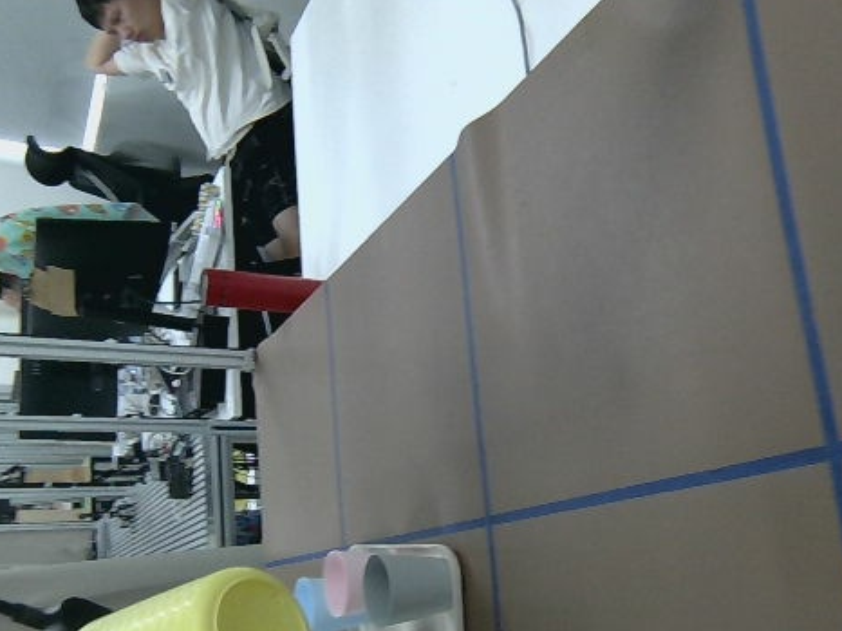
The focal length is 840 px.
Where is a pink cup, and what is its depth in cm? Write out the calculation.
Location: (342, 570)
Opposite edges: (340, 616), (347, 549)
Apparent span = √((347 − 340)² + (616 − 549)²) = 67 px
True span ≈ 7.5 cm
Depth = focal length × true span ÷ apparent span = 840 × 7.5 ÷ 67 = 94.0 cm
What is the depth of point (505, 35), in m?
1.007
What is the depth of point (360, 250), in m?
1.133
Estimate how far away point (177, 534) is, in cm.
236.5
